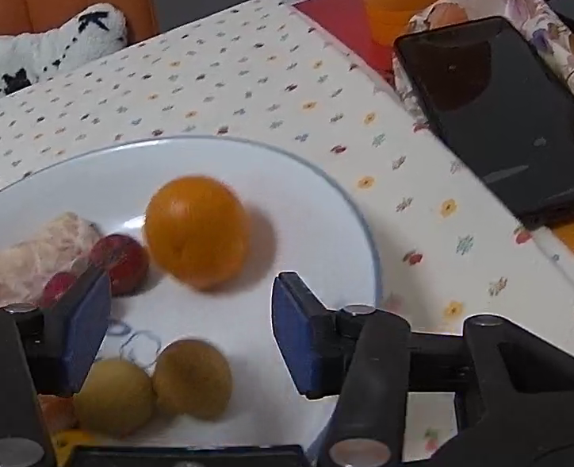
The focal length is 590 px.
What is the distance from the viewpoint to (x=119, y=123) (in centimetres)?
38.2

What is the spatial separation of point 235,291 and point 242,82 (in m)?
0.204

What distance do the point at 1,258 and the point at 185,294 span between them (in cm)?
8.4

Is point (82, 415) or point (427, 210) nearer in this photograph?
point (82, 415)

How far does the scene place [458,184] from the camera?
238 millimetres

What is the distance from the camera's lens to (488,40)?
31.9cm

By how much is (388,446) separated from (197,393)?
0.122 metres

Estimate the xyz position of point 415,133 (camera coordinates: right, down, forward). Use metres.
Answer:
(0.061, -0.045, 0.273)

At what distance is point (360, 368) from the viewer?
0.084 m

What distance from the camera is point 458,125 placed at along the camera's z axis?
27.2cm

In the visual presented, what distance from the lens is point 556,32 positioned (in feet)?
0.955

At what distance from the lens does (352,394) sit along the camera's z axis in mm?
77

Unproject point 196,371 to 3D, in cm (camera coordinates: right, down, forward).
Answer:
(-2.7, 4.3, 18.0)

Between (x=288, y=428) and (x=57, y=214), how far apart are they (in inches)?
6.12

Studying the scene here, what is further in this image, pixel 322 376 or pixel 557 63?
pixel 557 63

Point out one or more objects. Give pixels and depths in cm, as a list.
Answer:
- white plate (330, 203): 21.2 cm

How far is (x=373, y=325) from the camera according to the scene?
99 millimetres

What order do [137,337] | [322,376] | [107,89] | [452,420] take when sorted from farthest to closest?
[107,89]
[137,337]
[452,420]
[322,376]
